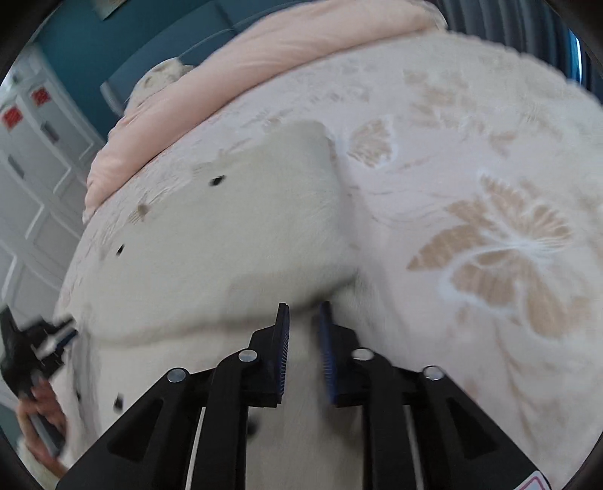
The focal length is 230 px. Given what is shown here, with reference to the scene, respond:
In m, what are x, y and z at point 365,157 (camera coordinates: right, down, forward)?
(0.060, -0.092, 0.204)

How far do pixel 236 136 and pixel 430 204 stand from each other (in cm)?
34.3

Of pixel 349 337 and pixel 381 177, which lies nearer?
pixel 349 337

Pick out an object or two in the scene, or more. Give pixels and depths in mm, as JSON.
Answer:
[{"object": "floral bedspread", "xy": [490, 241], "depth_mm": 118}]

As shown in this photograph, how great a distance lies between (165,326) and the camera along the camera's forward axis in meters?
0.164

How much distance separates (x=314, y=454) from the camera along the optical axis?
0.084 metres

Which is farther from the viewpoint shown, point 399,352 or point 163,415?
point 399,352

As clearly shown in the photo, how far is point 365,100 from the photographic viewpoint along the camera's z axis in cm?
27.7

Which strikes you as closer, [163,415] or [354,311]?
[163,415]

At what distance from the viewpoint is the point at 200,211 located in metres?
0.234

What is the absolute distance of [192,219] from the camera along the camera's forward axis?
233 millimetres

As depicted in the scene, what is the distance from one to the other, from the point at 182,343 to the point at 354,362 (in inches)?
5.42

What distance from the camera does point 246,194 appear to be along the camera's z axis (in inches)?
8.32

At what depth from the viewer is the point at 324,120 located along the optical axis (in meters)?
0.276

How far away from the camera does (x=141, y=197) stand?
16.68 inches

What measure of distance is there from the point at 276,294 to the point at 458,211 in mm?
139

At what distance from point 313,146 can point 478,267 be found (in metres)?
0.188

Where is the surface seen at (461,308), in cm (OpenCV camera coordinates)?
(8.9, 3.1, 10.7)
